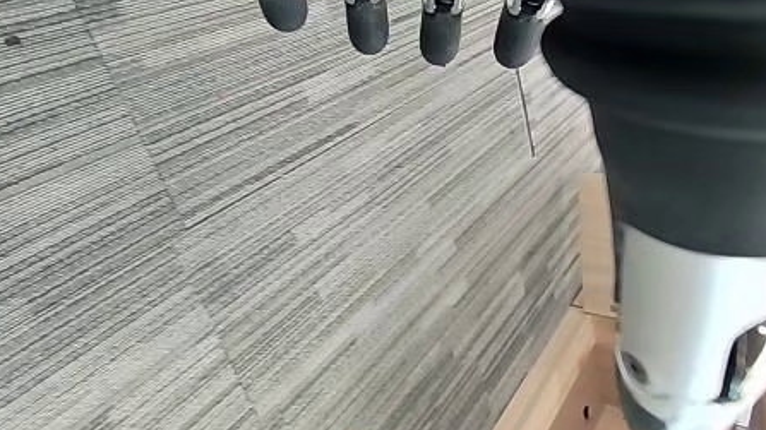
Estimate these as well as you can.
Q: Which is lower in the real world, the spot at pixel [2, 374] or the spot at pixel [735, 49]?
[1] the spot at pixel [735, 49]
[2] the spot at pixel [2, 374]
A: 2
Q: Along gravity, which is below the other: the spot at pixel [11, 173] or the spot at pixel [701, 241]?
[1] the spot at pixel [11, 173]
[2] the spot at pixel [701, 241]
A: 1
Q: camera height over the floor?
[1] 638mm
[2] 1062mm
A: 1
